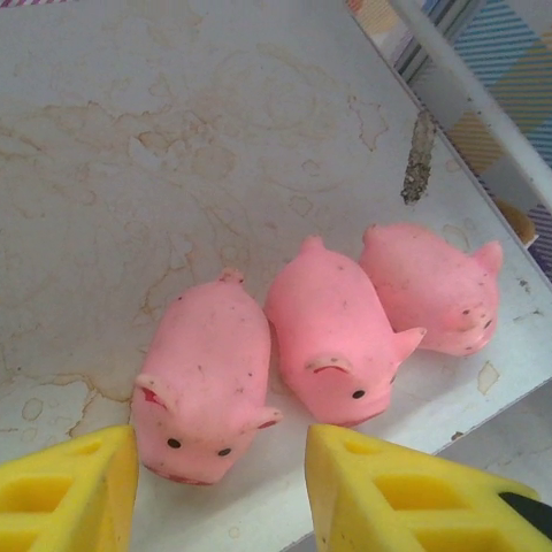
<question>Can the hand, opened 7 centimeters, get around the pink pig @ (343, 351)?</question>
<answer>yes</answer>
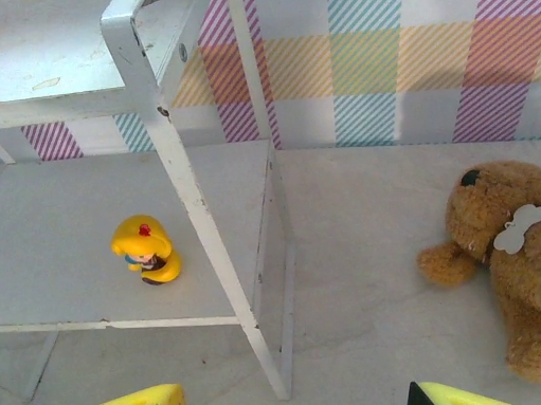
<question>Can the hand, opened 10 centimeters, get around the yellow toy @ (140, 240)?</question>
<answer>yes</answer>
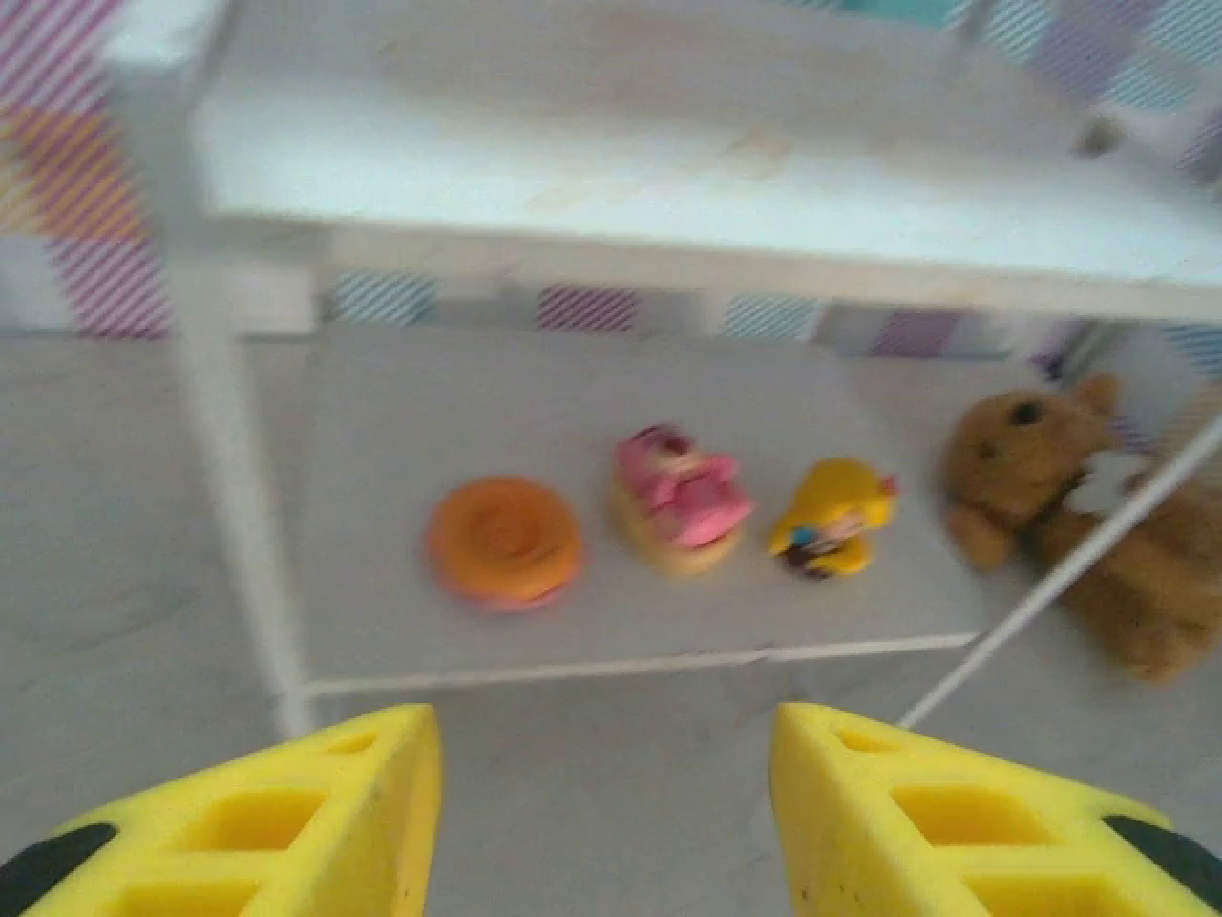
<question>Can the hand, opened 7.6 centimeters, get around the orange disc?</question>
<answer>yes</answer>
